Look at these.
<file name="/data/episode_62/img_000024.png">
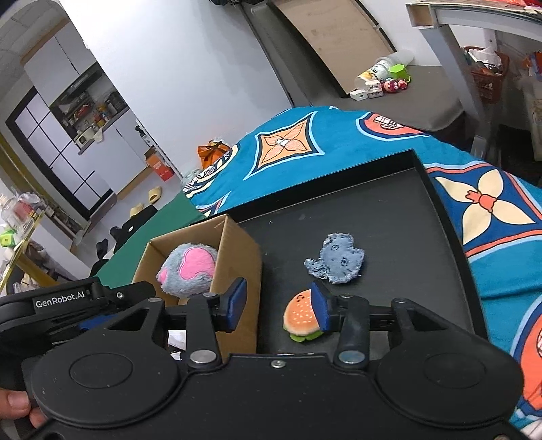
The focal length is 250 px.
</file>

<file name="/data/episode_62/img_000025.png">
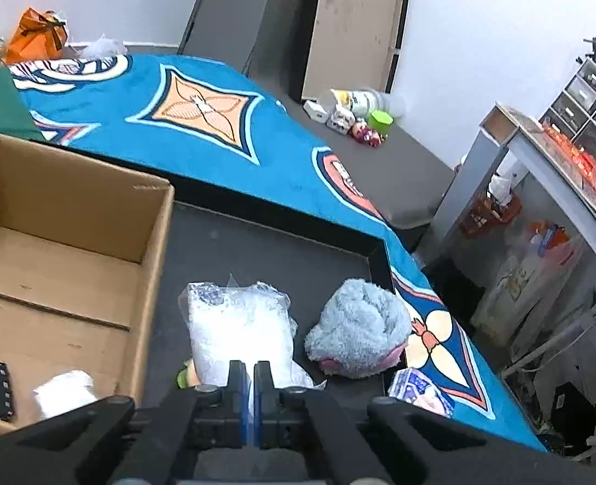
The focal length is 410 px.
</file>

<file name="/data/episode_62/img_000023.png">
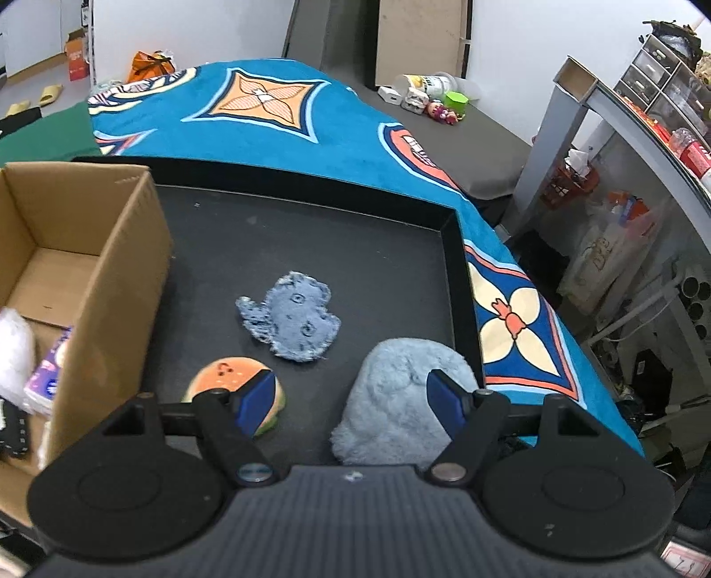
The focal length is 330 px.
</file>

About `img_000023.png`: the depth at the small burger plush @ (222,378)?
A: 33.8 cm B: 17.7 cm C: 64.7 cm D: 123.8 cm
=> B
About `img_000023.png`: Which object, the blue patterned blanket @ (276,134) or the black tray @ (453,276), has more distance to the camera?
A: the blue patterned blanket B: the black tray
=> A
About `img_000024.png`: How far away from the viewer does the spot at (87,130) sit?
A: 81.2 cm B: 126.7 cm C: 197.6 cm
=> C
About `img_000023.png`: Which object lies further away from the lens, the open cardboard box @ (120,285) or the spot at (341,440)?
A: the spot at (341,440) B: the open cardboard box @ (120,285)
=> A
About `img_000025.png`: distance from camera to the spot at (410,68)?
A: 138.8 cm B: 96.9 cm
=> B
